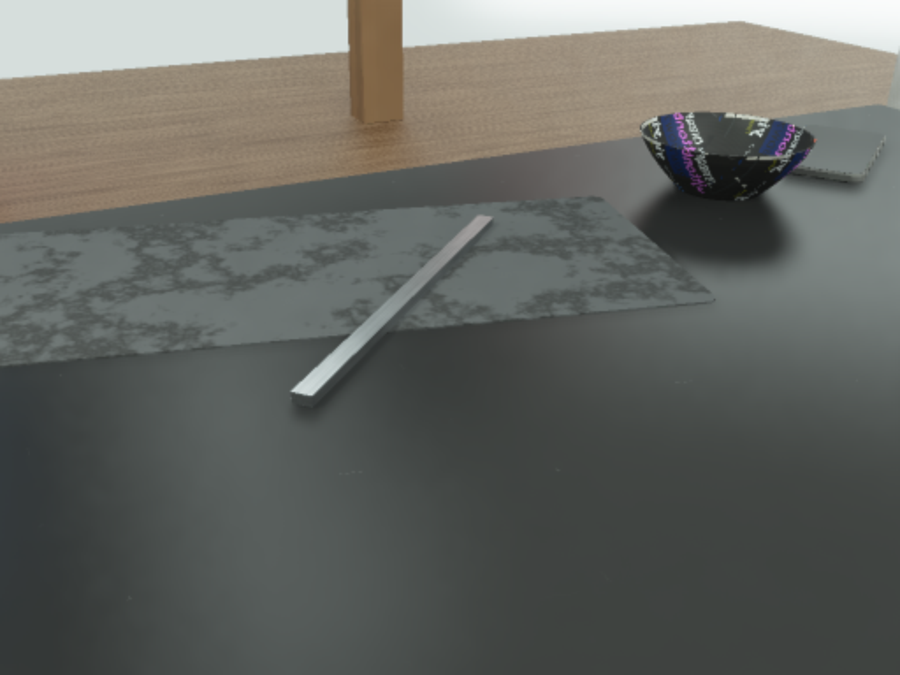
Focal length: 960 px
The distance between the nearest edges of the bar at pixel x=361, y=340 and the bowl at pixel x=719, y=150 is 15 cm.
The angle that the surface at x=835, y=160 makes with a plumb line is 90°.
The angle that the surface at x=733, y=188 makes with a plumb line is 42°.
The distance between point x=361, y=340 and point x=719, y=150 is 45 cm.
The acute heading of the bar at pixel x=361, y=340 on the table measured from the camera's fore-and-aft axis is 20°.
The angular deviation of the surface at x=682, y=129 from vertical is 32°.
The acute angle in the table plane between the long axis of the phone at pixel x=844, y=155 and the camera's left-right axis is 61°.
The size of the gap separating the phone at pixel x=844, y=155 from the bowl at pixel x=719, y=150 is 3 cm.
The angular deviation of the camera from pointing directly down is 63°.
